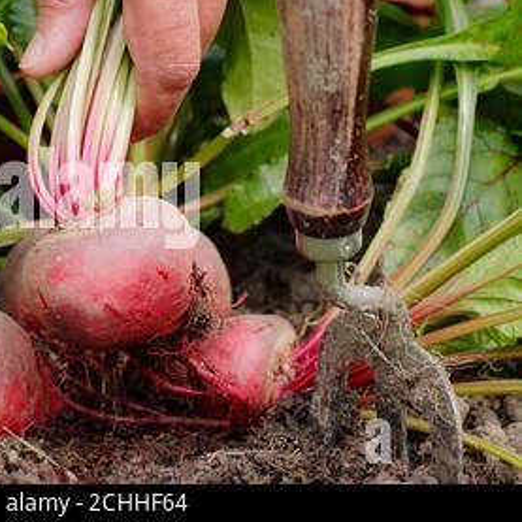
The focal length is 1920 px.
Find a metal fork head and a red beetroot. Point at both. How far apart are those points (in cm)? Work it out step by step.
Metal fork head: at (392, 374), depth ≈ 65.5 cm
Red beetroot: at (106, 276), depth ≈ 66.5 cm
Gap in the image plane ≈ 10.3 cm
Depth gap = 66.5 - 65.5 = 1.0 cm
Straight-line distance = sqrt(gap in the image plane^2 + depth gap^2) = sqrt(10.3^2 + 1.0^2) = 10.3 cm
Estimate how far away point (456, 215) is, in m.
0.748
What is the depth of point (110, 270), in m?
0.666
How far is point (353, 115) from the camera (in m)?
0.609
